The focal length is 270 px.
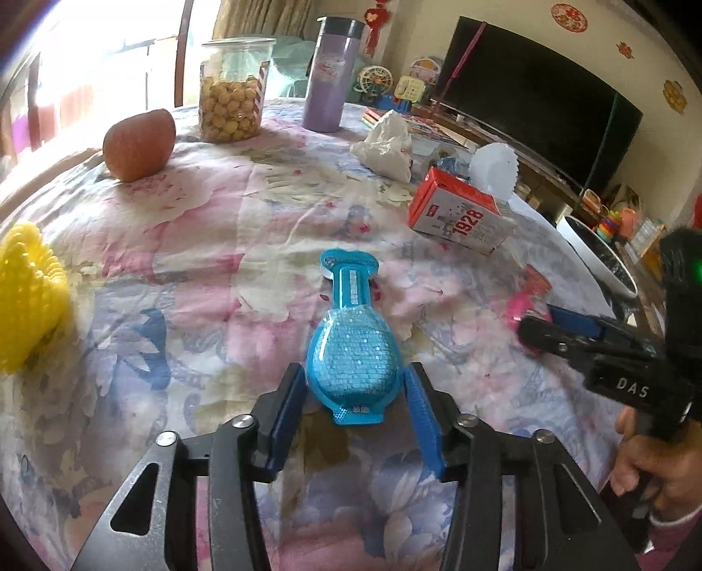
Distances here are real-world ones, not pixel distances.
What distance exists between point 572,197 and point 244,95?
1.470m

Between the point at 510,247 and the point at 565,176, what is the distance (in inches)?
56.12

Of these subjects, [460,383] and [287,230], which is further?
[287,230]

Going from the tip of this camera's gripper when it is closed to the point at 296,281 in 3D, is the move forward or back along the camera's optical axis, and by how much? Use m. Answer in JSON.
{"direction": "forward", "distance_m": 0.029}

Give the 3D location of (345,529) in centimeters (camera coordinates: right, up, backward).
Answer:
(-0.3, -9.3, -8.5)

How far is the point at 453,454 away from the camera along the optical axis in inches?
2.65

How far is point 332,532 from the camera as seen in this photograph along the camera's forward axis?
0.083 m

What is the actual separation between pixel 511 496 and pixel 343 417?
0.332 feet

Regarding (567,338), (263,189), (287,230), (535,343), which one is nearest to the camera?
(567,338)

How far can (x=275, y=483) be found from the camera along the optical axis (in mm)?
92

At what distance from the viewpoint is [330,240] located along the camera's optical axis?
186mm

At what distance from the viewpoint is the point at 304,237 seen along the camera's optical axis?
0.182m

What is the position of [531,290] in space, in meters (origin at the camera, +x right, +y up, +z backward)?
(0.161, 0.012, -0.208)

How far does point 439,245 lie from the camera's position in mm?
211

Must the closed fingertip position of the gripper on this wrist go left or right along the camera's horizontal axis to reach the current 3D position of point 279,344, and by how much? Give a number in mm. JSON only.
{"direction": "left", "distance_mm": 37}

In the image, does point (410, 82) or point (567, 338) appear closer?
point (567, 338)

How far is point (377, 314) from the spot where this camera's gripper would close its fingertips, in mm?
32

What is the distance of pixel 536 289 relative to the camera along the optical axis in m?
0.212

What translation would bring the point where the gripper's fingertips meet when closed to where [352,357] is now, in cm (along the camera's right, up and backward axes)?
(0.0, 1.1, 1.1)

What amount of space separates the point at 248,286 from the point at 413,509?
0.145 meters

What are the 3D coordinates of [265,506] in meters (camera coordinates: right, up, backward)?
(-0.036, -0.082, -0.084)

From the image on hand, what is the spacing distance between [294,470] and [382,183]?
254 millimetres

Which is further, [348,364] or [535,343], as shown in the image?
[535,343]

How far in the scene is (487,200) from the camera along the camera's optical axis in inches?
7.72

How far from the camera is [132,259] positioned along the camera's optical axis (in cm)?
13.9

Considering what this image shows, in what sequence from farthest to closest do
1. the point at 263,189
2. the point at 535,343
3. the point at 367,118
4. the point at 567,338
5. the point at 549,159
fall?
the point at 549,159, the point at 367,118, the point at 263,189, the point at 535,343, the point at 567,338
